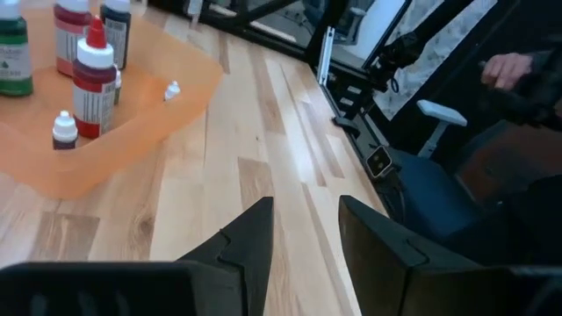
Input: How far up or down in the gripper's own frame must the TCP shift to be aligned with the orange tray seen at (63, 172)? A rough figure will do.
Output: down 3 centimeters
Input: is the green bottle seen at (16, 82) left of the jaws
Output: yes
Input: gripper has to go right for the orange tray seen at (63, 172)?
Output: no
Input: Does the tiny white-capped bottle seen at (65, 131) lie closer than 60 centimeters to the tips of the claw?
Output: yes
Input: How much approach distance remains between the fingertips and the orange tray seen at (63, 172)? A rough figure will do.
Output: 11 centimeters
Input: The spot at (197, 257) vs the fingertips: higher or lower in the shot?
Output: lower
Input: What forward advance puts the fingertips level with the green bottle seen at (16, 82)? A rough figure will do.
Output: 20 centimeters
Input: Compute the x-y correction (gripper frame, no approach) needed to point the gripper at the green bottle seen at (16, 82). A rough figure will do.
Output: left 28 centimeters, up 3 centimeters
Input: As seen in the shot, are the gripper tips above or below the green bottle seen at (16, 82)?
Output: below
